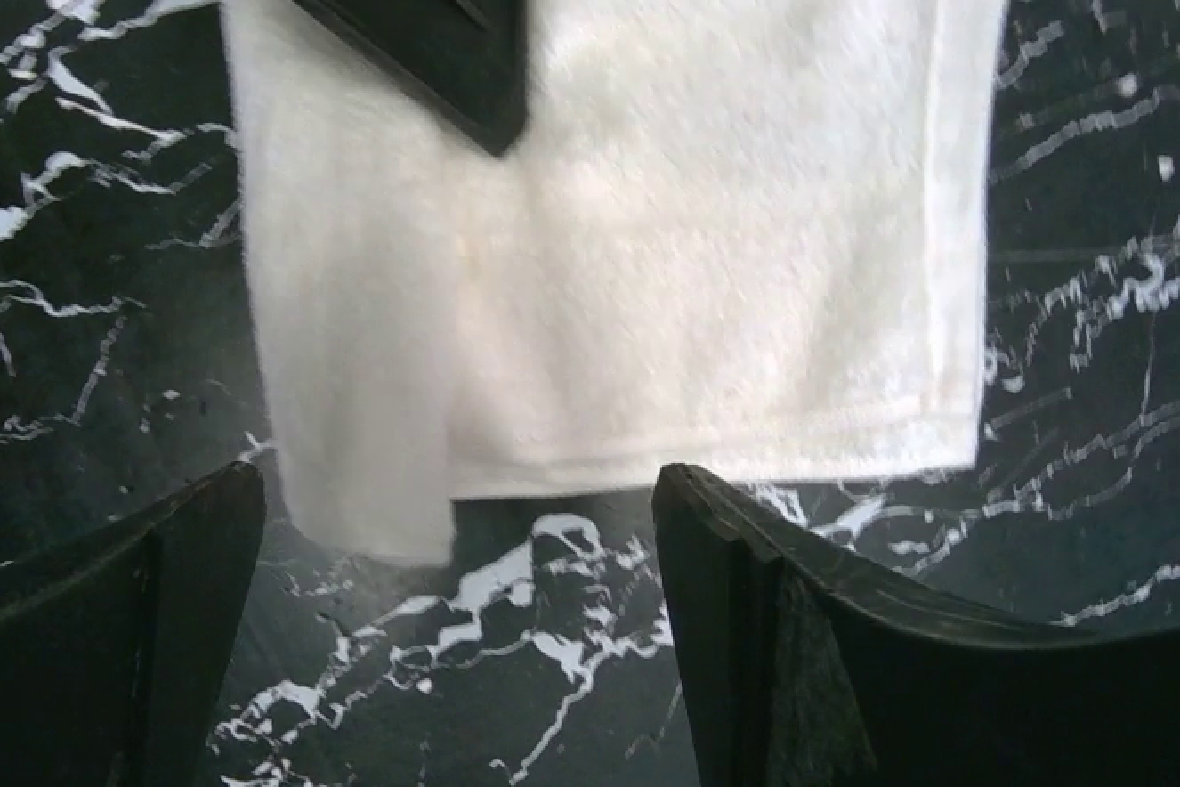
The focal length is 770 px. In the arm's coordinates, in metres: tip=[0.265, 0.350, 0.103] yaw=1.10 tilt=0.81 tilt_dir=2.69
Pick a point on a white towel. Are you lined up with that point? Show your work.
White towel: at (678, 287)
Where the gripper would land, going straight down: (470, 432)
Error right in the picture: about 0.059 m
Error up in the picture: about 0.041 m
Picture right, in the arm's axes = (cos(yaw), sin(yaw)) = (cos(1.10), sin(1.10)) = (0.454, 0.891)
Picture up, in the arm's axes = (-sin(yaw), cos(yaw)) = (-0.891, 0.454)
Move = error right * picture right + error up * picture up = 0.059 * (0.454, 0.891) + 0.041 * (-0.891, 0.454) = (-0.010, 0.071) m
Goal = tip + move = (0.265, 0.350) + (-0.010, 0.071) = (0.255, 0.421) m
Distance to move = sqrt((-0.010)^2 + 0.071^2) = 0.072 m
Lined up (within 0.02 m)? 0.072 >= 0.02, so no
